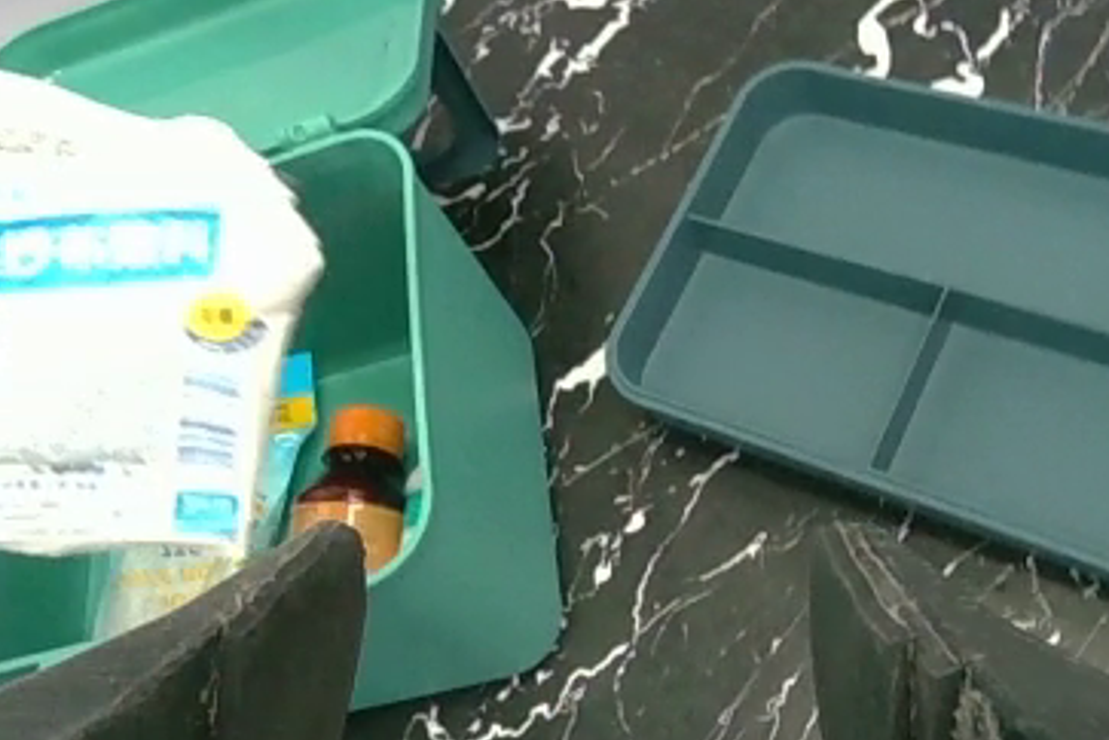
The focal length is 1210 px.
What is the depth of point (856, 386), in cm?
43.6
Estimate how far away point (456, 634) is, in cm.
36.8
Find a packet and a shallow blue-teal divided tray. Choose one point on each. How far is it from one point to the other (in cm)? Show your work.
Packet: pixel (135, 258), depth ~ 27.2 cm
Shallow blue-teal divided tray: pixel (1003, 319), depth ~ 41.7 cm
Gap across the image ~ 23.9 cm
Depth gap = 41.7 - 27.2 = 14.5 cm
Total distance = sqrt(gap across the image**2 + depth gap**2) = sqrt(23.9**2 + 14.5**2) = 28.0 cm
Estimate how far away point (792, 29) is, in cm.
51.8
